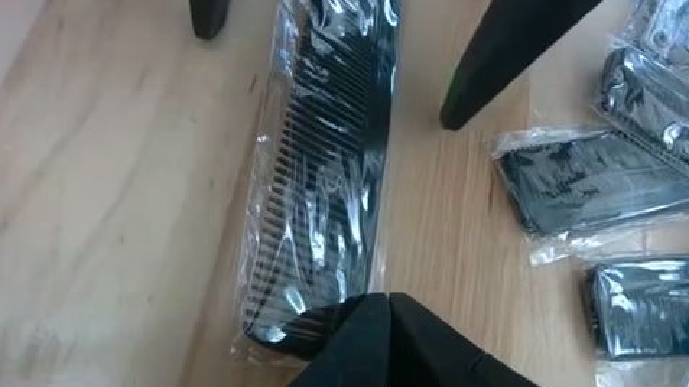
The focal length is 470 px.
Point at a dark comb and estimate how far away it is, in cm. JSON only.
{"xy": [322, 171], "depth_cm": 10.3}
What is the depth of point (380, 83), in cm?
11.3
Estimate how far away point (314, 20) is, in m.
0.109
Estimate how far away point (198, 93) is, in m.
0.114
